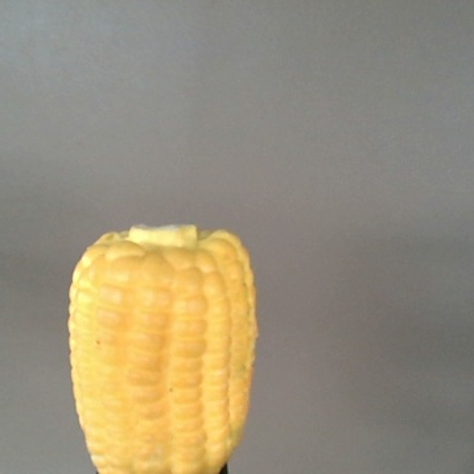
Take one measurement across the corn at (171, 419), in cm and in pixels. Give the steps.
Actual size ~ 4.2 cm
Edge pixels: (81, 422), (244, 417)
Apparent size = sqrt((244 - 81)**2 + (422 - 417)**2) = 163 px
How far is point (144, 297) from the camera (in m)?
0.111
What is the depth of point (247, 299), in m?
0.125
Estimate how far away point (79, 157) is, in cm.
45.3
